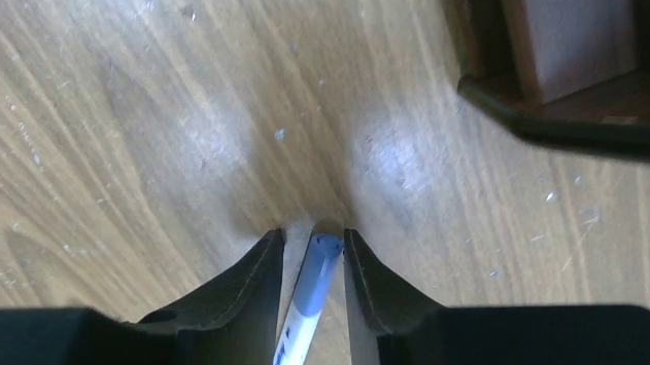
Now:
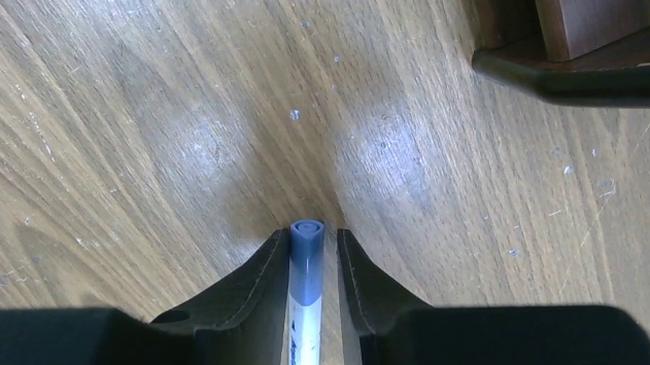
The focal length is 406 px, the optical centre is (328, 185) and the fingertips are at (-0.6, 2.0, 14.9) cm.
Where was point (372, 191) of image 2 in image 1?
[354, 211]
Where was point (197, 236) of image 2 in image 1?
[181, 248]
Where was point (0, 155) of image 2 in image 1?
out of view
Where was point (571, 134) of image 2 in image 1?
[555, 162]
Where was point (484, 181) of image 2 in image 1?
[467, 205]
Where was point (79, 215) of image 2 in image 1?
[67, 223]
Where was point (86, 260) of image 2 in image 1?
[72, 266]
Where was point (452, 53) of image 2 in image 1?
[438, 80]
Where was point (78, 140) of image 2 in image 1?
[67, 151]
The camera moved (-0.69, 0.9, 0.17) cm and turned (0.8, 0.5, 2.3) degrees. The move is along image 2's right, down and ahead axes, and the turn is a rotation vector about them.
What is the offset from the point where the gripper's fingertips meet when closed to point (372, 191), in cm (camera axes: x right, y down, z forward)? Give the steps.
In image 1: (354, 211)
Lens distortion: small
With the camera's turn undone = (354, 211) rotated by (-0.8, -0.5, -2.3) degrees = (352, 216)
Disparity in y = 216 - 191 = 25 px
Pixels from centre = 216 - 185 = 31 px
Depth = (focal length * move down - pixels from centre * move ahead) / disparity = (406 * 0.9 - 31 * 0.17) / 25 = (365.4 - 5.27) / 25 = 360.13 / 25 = 14.4 cm
Right of the camera = (x - centre x) * depth / focal length = (372 - 328) * 14.4 / 406 = 1.6 cm
Down from the camera = (y - centre y) * depth / focal length = (191 - 185) * 14.4 / 406 = 0.2 cm
Offset = (right, down, depth) - fingertips = (1.6, 0.2, 14.4) - (-0.6, 2.0, 14.9) = (2.2, -1.8, -0.5) cm
Between the fingers? maybe
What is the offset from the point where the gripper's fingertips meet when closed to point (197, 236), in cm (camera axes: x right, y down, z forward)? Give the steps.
In image 1: (181, 248)
Lens distortion: small
With the camera's turn undone = (181, 248) rotated by (-0.8, -0.5, -2.3) degrees = (179, 260)
Disparity in y = 260 - 236 = 24 px
Pixels from centre = 260 - 185 = 75 px
Depth = (focal length * move down - pixels from centre * move ahead) / disparity = (406 * 0.9 - 75 * 0.17) / 24 = (365.4 - 12.75) / 24 = 352.65 / 24 = 14.7 cm
Right of the camera = (x - centre x) * depth / focal length = (197 - 328) * 14.7 / 406 = -4.7 cm
Down from the camera = (y - centre y) * depth / focal length = (236 - 185) * 14.7 / 406 = 1.8 cm
Offset = (right, down, depth) - fingertips = (-4.7, 1.8, 14.7) - (-0.6, 2.0, 14.9) = (-4.1, -0.2, -0.2) cm
Between the fingers? maybe
